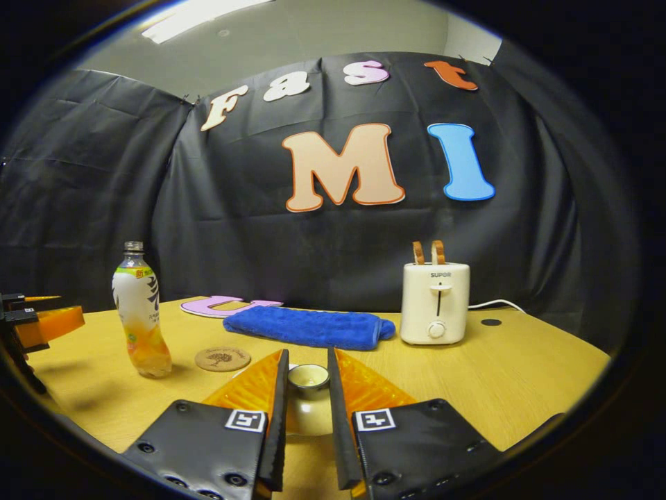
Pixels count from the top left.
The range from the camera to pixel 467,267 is 36.6 centimeters.
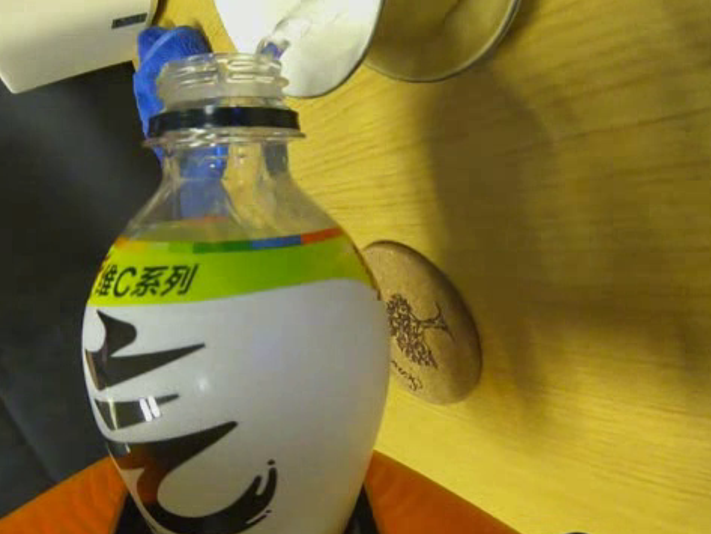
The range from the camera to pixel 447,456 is 34.1 centimeters.
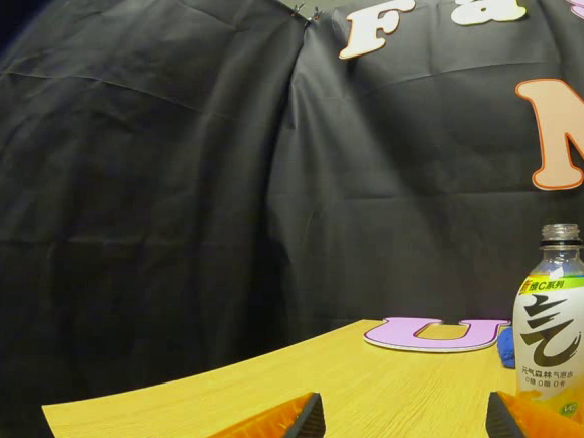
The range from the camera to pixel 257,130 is 104.9 centimeters.
